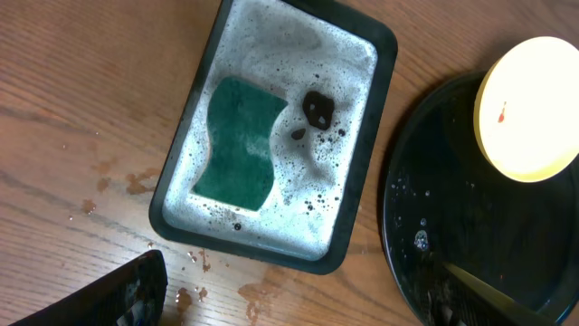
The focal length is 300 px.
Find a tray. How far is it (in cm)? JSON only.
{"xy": [407, 227], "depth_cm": 35.0}
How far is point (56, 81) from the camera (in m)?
0.26
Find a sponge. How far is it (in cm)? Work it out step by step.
Location: (237, 139)
Opposite edges: (230, 204), (252, 85)
Size in the image = √((252 − 230)² + (204 − 85)²) = 121 px
True size ≈ 11.6 cm
Depth = focal length × true size ÷ size in the image = 300 × 11.6 ÷ 121 = 28.8 cm
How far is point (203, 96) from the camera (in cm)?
28.5
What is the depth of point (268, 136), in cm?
28.8
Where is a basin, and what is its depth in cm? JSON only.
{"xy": [249, 251], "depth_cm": 28.7}
